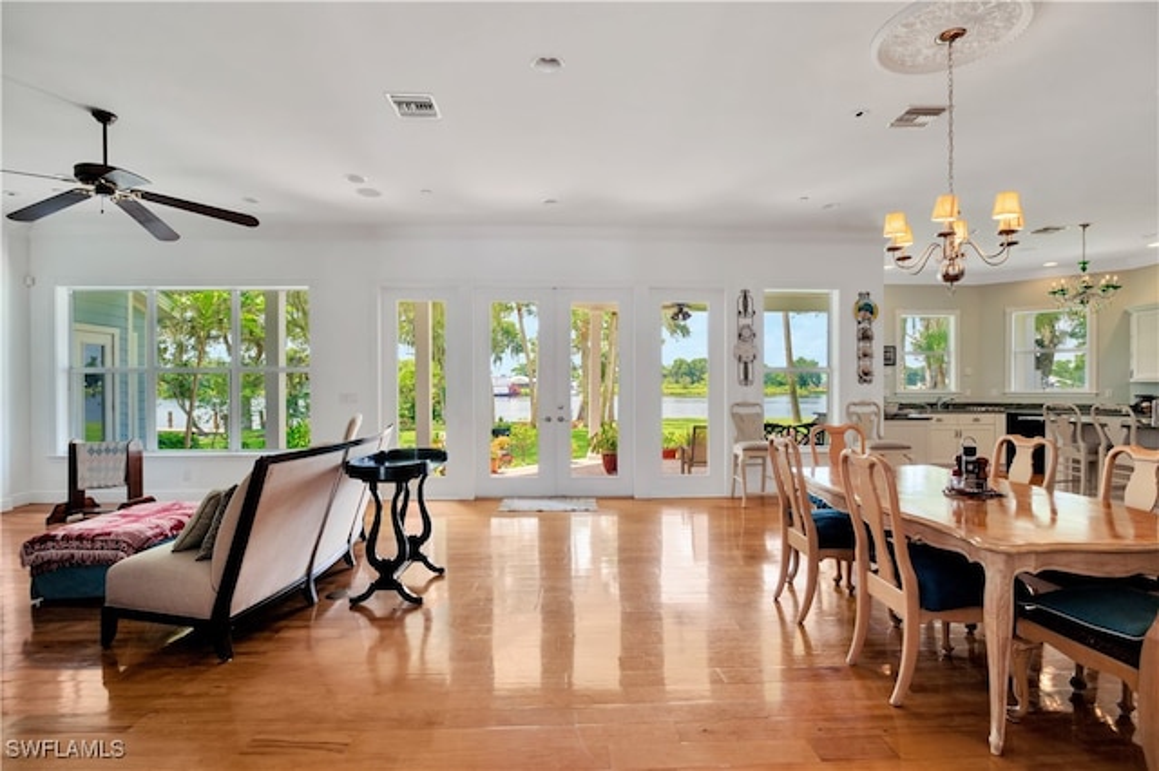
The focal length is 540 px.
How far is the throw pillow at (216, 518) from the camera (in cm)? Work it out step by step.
Edges: (231, 486), (202, 560)
Real size ≈ 39.2 cm
Apparent size = √((231 - 202)² + (560 - 486)²) = 79 px
Depth = focal length · real size / apparent size = 540 · 39.2 / 79 = 267.9 cm
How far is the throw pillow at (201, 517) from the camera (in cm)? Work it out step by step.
Edges: (224, 489), (181, 552)
Real size ≈ 39.1 cm
Apparent size = √((224 - 181)² + (552 - 489)²) = 76 px
Depth = focal length · real size / apparent size = 540 · 39.1 / 76 = 277.8 cm
